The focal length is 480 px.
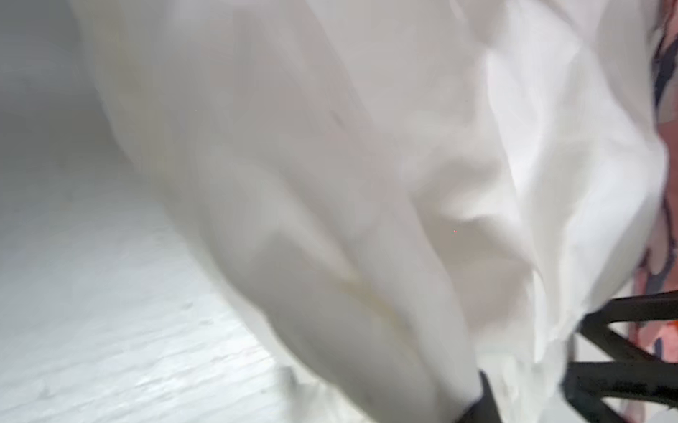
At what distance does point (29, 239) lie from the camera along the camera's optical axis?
15.5cm

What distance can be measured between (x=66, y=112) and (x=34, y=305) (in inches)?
1.95

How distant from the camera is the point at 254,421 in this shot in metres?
0.194

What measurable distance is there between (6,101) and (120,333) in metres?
0.068

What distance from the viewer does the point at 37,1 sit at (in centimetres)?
14.2

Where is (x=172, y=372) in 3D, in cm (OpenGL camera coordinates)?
(-4.8, -4.5, -17.9)

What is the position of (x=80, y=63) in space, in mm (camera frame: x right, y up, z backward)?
(-69, 40, -149)

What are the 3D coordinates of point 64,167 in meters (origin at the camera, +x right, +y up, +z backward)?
(-0.072, 0.014, -0.154)

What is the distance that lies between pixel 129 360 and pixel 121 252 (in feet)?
0.102

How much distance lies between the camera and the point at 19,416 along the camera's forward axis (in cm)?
16.4

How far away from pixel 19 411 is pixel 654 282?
308 mm

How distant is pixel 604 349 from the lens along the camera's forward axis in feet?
0.665

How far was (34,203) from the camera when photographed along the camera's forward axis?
0.504 feet

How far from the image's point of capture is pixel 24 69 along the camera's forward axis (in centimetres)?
14.5

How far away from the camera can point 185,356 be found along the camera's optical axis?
17.9 centimetres

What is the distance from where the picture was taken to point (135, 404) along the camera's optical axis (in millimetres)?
176
